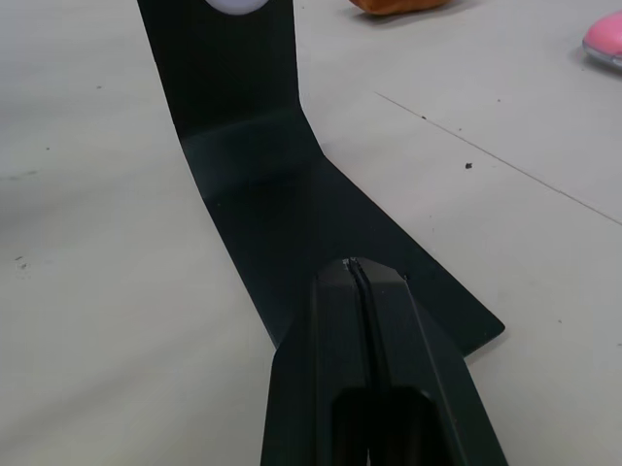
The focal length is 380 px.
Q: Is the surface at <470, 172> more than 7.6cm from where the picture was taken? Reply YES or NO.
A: YES
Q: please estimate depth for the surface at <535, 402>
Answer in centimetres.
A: Estimated at 9.8cm.
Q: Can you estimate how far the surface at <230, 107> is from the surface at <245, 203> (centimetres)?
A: Best guess: 3.9cm.
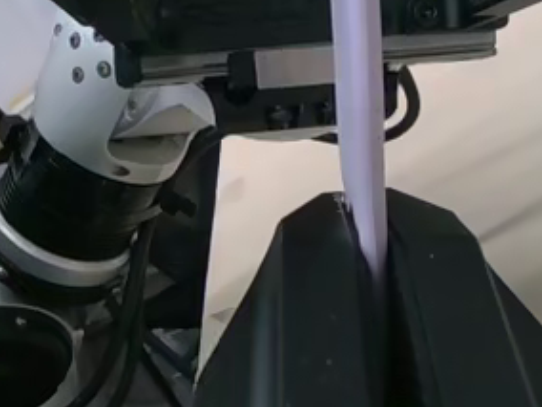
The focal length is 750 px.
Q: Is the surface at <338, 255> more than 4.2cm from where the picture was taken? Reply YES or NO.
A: YES
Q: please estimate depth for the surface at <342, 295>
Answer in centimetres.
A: Estimated at 6.9cm.
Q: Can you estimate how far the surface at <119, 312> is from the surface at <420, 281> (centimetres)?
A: Best guess: 29.3cm.
